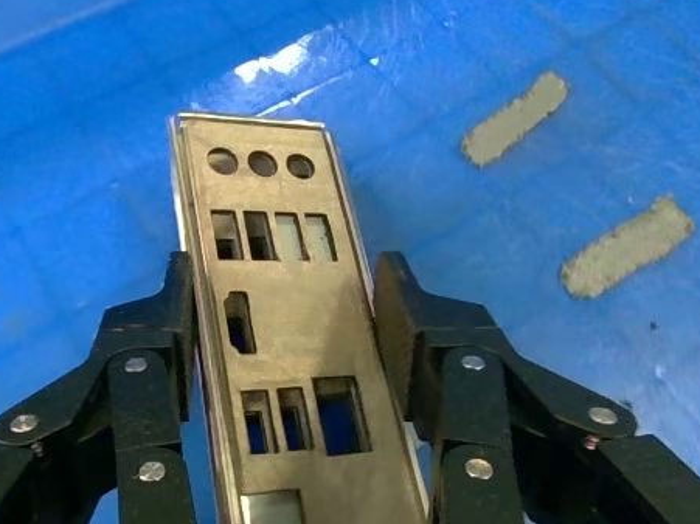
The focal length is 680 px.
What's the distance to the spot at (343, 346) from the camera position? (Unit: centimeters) That's 15.5 cm.
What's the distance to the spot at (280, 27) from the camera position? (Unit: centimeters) About 21.6 cm from the camera.
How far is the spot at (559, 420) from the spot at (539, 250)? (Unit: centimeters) Close to 9.0 cm.
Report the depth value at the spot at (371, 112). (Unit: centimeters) The camera is 20.7 cm from the spot at (371, 112).
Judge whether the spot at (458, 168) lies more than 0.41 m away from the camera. Nope.
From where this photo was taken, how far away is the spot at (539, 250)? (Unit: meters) The depth is 0.196 m.
